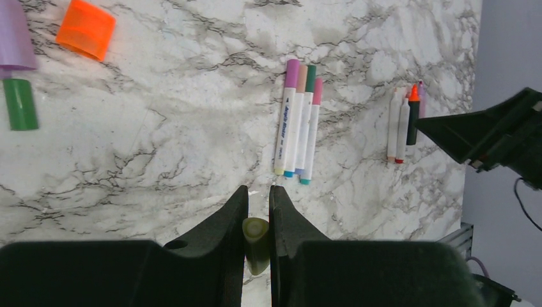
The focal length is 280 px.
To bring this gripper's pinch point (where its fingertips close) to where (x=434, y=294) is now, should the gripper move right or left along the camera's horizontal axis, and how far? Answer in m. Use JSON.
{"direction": "right", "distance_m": 0.025}

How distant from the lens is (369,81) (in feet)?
1.280

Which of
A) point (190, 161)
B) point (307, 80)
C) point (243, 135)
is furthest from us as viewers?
point (307, 80)

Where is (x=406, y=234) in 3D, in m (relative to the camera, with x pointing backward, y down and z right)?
(-0.508, 0.143, 0.246)

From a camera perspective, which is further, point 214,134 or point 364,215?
point 364,215

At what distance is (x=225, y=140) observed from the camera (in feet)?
0.859

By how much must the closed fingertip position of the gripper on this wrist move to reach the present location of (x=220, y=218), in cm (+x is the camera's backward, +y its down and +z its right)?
(5.3, 0.3, -1.1)

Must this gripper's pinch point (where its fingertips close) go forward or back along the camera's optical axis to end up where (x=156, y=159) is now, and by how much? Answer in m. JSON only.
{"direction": "forward", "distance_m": 0.076}

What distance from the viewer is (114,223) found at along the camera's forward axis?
0.211m

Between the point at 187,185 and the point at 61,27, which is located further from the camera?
the point at 187,185

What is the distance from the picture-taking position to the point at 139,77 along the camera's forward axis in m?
0.211

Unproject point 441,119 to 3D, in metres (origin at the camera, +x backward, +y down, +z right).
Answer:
(-0.358, -0.049, 0.219)

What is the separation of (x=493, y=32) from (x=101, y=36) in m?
0.792

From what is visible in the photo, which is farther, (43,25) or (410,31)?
(410,31)

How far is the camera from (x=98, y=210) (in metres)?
0.203

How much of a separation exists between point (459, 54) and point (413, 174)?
29.0cm

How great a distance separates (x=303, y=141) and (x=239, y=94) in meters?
0.089

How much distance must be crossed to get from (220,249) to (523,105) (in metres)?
0.356

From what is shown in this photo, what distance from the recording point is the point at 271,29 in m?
0.281

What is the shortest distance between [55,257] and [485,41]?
2.796 ft

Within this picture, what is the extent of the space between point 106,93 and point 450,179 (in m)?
0.663

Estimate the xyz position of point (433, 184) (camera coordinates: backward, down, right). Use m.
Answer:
(-0.558, 0.056, 0.325)

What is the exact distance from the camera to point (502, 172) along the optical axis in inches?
24.90

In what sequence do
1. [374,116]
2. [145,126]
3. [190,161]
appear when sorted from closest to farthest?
[145,126] → [190,161] → [374,116]

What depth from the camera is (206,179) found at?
0.254 m

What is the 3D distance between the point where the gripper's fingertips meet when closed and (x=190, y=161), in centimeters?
11.5

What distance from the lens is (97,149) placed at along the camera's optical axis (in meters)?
0.199
